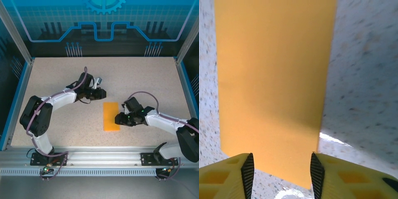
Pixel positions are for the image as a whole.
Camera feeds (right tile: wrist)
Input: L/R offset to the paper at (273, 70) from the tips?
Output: 0.7 centimetres left
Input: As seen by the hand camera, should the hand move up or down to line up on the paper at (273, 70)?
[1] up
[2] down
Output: [1]
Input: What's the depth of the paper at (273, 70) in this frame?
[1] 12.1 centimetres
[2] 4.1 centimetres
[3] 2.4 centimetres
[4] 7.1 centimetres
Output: [1]
